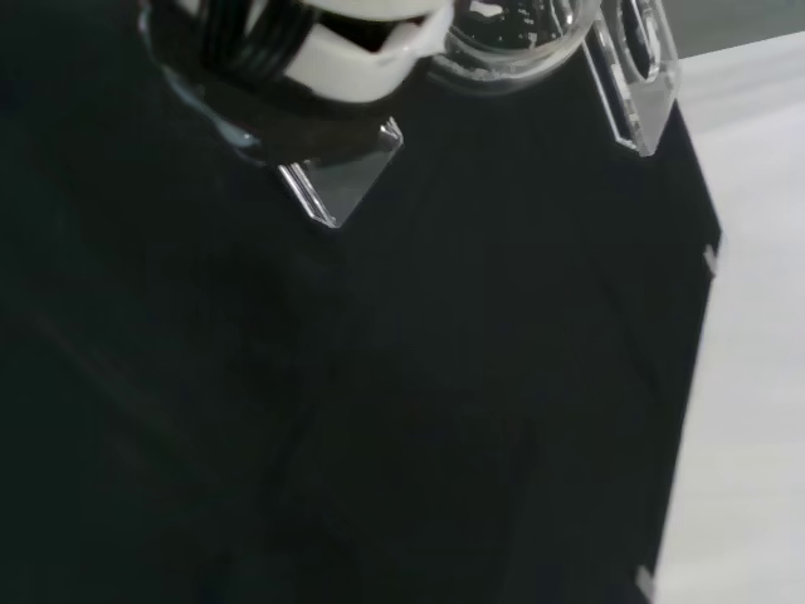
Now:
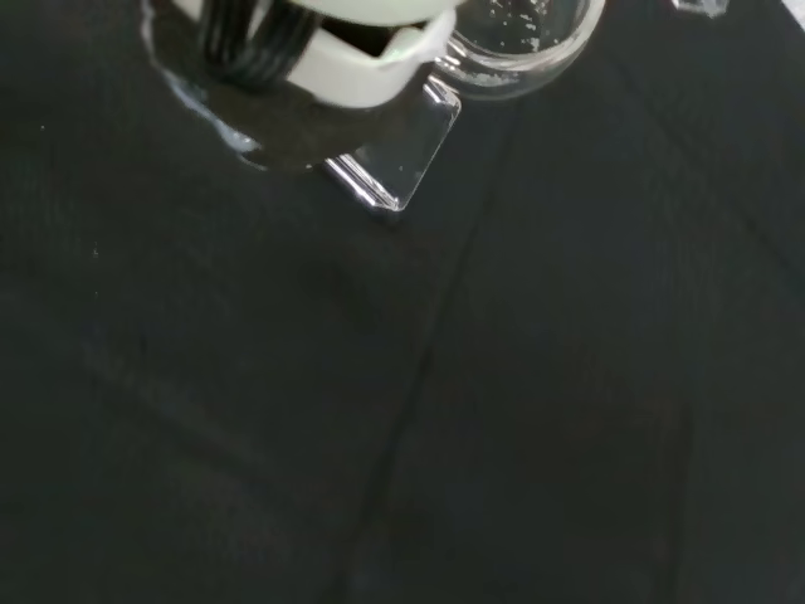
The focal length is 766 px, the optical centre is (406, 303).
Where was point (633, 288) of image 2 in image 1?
[508, 331]
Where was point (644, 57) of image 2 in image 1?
[557, 125]
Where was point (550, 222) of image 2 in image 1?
[455, 260]
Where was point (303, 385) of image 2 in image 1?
[225, 377]
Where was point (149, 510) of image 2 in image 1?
[71, 473]
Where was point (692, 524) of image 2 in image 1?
[512, 542]
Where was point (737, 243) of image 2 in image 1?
[595, 305]
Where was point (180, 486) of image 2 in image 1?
[102, 455]
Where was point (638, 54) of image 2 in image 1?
[553, 122]
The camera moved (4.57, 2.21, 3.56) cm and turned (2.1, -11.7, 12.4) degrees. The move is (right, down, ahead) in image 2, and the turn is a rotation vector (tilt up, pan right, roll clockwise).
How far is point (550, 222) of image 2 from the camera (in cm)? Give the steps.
In image 1: (455, 260)
Lens distortion: small
Without the rotation = (455, 260) rotated by (-2.1, 11.7, -12.4) degrees = (607, 260)
Parallax in x = 607 - 550 = 57 px
Pixels from centre = 607 - 406 = 201 px
Depth = (focal length * move right - pixels from centre * move ahead) / parallax = (766 * 4.57 - 201 * 3.56) / 57 = (3500.62 - 715.56) / 57 = 2785.06 / 57 = 48.9 cm
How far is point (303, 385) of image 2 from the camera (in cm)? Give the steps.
In image 1: (225, 377)
Lens distortion: small
Without the rotation = (225, 377) rotated by (-2.1, 11.7, -12.4) degrees = (406, 423)
Parallax in x = 406 - 303 = 103 px
Pixels from centre = 406 - 406 = 0 px
Depth = (focal length * move right - pixels from centre * move ahead) / parallax = (766 * 4.57 - 0 * 3.56) / 103 = (3500.62 - 0) / 103 = 3500.62 / 103 = 34.0 cm
